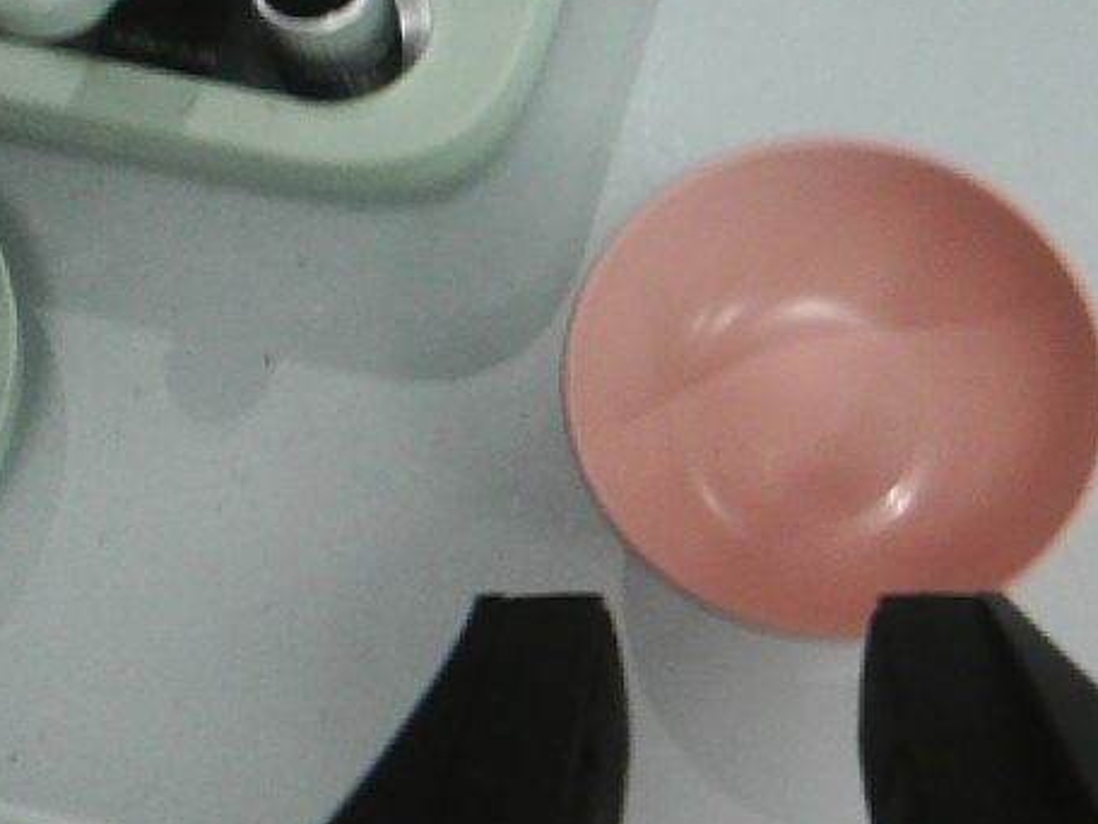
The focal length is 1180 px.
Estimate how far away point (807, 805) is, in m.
0.312
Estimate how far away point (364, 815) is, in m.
0.080
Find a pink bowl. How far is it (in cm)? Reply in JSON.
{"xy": [836, 374], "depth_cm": 33.8}
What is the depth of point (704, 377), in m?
0.331
